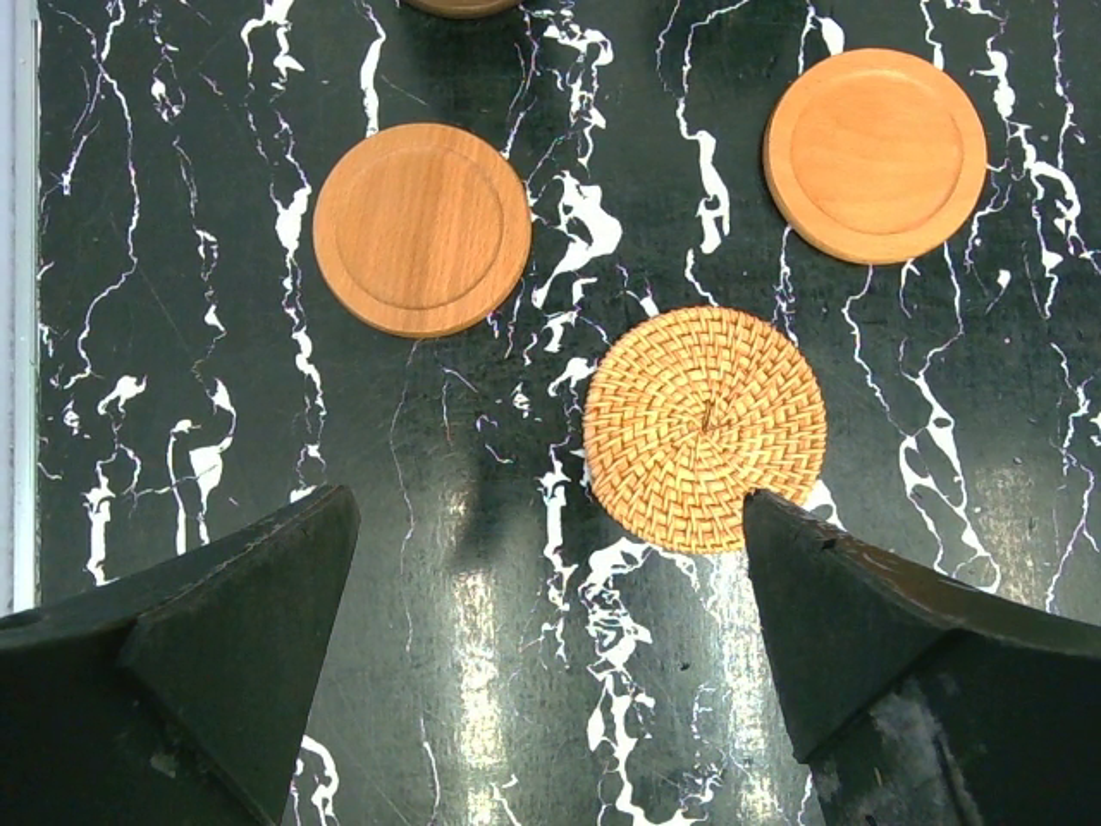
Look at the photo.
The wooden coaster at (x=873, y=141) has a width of 9.1 cm.
